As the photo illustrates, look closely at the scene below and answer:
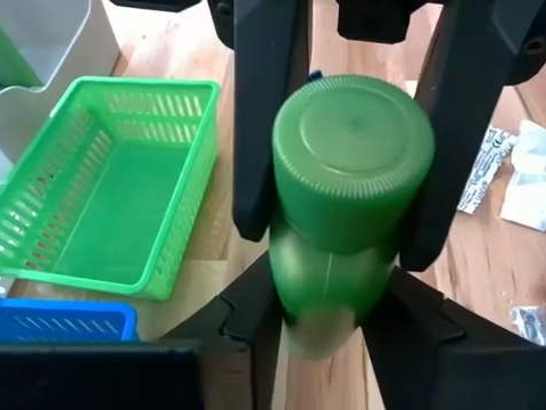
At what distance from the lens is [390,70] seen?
33.3cm

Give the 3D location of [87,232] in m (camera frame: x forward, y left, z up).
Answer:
(0.266, 0.132, -0.020)

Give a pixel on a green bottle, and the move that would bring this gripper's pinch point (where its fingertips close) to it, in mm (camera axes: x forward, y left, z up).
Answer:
[344, 216], offset (-60, 5, 19)

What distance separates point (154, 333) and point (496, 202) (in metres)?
0.238

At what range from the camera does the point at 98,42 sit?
1.141ft

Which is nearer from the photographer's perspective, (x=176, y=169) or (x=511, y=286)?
(x=511, y=286)

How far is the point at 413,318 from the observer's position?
67 mm

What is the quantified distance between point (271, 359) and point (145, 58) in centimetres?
37.7

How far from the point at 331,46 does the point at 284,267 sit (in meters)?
0.346

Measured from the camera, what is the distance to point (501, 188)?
0.250 meters

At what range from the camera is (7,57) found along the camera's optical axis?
0.329 metres

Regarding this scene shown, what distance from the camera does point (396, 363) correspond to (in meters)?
0.076

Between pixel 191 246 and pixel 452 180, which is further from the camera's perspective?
pixel 191 246

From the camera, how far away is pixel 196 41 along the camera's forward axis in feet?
1.286

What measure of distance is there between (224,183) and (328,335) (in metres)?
0.206

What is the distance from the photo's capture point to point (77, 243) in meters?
0.262

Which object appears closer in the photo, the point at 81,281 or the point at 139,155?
the point at 81,281

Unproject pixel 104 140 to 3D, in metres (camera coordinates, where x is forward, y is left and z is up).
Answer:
(0.302, 0.135, 0.052)
